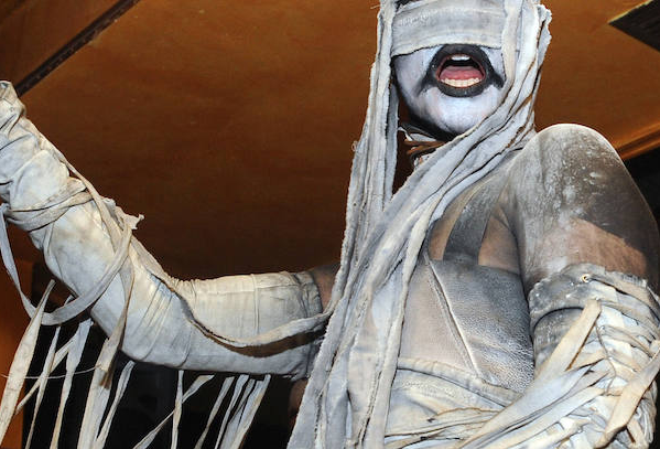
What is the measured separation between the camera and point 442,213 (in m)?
1.49

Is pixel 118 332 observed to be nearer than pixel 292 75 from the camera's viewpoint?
Yes

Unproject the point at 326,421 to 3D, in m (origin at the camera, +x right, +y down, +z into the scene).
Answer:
(0.00, 0.20, 1.37)

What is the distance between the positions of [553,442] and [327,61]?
275 cm

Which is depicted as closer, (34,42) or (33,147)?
(33,147)

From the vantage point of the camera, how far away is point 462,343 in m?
1.36

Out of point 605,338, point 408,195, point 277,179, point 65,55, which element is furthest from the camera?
point 277,179

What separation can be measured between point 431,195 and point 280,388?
6428 mm

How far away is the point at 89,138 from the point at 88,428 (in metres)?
2.79

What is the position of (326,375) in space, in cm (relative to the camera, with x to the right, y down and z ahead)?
(0, 16, 142)

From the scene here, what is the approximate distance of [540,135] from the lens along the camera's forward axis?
1.45 meters

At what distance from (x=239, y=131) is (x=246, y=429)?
2.64 meters

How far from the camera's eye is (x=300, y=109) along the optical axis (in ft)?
13.3

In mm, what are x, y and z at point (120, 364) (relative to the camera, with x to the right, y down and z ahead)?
(-256, 171, 1675)

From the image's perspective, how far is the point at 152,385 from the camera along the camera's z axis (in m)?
4.59

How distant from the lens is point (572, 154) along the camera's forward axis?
138cm

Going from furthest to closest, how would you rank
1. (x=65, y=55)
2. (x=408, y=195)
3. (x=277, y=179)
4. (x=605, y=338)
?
(x=277, y=179) → (x=65, y=55) → (x=408, y=195) → (x=605, y=338)

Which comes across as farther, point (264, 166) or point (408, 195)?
point (264, 166)

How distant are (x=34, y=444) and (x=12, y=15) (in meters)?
1.80

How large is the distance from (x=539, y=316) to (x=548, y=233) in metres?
0.09

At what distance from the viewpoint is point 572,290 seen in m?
1.25

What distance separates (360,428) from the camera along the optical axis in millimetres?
1315

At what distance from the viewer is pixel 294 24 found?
12.0ft
